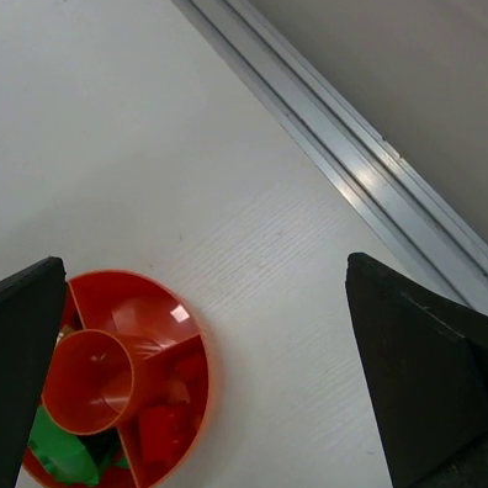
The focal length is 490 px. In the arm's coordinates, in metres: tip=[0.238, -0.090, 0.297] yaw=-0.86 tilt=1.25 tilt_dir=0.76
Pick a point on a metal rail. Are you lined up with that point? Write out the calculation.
Metal rail: at (318, 126)
Where the gripper would land if lowered vertically: (273, 346)
Offset right in the picture ≈ 0.055 m
Offset up in the picture ≈ 0.208 m
Picture right, in the arm's axes = (cos(yaw), sin(yaw)) = (cos(-0.86), sin(-0.86)) = (0.652, -0.758)
Picture up, in the arm's axes = (-sin(yaw), cos(yaw)) = (0.758, 0.652)
Move = offset right × picture right + offset up × picture up = 0.055 × (0.652, -0.758) + 0.208 × (0.758, 0.652) = (0.194, 0.094) m
New position = tip + move = (0.238, -0.090) + (0.194, 0.094) = (0.432, 0.004) m
Distance to move = √(0.194² + 0.094²) = 0.216 m
Lined up (within 0.02 m)? 0.216 ≥ 0.02, so no
